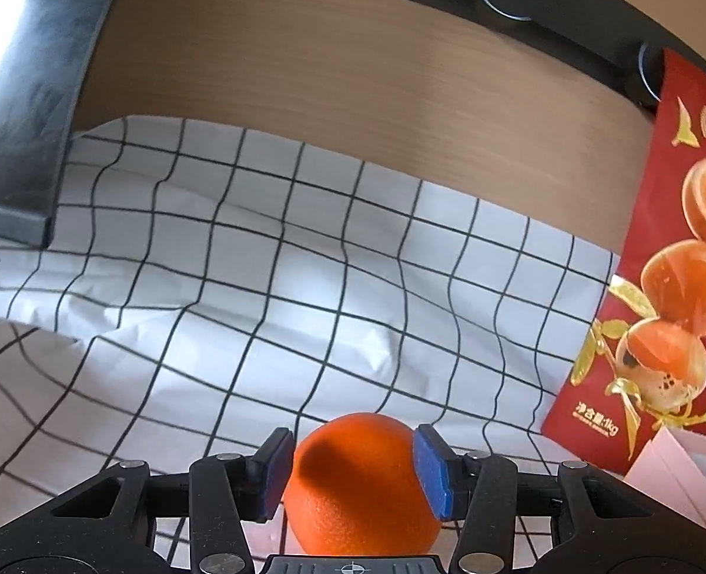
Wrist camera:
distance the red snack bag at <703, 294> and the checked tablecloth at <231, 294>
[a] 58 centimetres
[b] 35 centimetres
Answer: [b] 35 centimetres
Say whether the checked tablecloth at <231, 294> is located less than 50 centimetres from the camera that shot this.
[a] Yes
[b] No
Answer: [a] Yes
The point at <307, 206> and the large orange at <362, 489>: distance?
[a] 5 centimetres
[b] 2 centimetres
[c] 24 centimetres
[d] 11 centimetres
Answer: [c] 24 centimetres
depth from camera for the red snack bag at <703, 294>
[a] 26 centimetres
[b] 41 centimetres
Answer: [a] 26 centimetres
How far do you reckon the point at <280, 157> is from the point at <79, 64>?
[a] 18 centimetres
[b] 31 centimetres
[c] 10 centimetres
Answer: [a] 18 centimetres
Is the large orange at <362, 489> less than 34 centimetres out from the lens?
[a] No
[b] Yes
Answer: [b] Yes
